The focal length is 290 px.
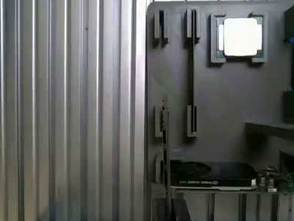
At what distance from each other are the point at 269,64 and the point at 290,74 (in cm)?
2.7

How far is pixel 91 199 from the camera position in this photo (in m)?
0.353

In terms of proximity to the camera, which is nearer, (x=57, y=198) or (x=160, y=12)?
(x=160, y=12)

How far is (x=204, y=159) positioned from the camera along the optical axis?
0.344 metres

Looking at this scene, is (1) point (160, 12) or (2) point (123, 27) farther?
(2) point (123, 27)

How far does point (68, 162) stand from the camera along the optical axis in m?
0.355

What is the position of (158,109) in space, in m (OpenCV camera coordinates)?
(0.013, -0.001, 0.338)

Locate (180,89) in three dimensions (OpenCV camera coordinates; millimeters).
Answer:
(40, -25, 346)

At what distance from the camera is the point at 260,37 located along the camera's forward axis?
33.3cm

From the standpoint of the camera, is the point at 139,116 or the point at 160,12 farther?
the point at 139,116

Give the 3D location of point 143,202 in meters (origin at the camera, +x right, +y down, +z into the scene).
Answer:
(-0.005, 0.115, 0.353)

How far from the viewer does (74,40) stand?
356 mm

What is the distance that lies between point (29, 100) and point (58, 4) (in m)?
0.123

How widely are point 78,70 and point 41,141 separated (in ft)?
0.325

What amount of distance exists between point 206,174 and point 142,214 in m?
0.119

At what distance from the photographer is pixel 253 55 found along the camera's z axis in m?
0.333

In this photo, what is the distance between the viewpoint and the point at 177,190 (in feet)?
0.906

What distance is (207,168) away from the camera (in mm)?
299

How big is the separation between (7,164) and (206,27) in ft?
0.979

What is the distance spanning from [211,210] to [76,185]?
0.567ft

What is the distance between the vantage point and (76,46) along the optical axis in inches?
14.03
